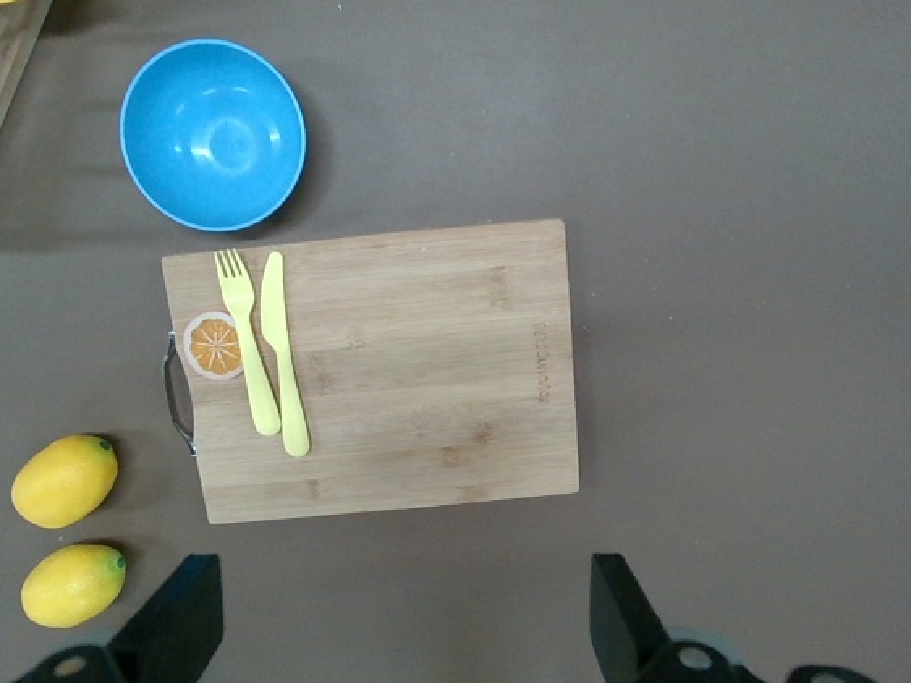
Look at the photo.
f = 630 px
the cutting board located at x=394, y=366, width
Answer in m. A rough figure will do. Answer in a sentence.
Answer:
Width-wise, the cutting board located at x=394, y=366 comes in at 0.32 m.
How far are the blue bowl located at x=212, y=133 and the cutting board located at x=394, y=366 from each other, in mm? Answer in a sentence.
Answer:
A straight line from the blue bowl located at x=212, y=133 to the cutting board located at x=394, y=366 would be 234 mm long.
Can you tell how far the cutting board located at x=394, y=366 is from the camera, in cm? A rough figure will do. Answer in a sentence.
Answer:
The estimated depth of the cutting board located at x=394, y=366 from the camera is 53 cm.
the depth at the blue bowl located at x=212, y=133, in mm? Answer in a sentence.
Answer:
Measured from the camera, the blue bowl located at x=212, y=133 is 490 mm away.
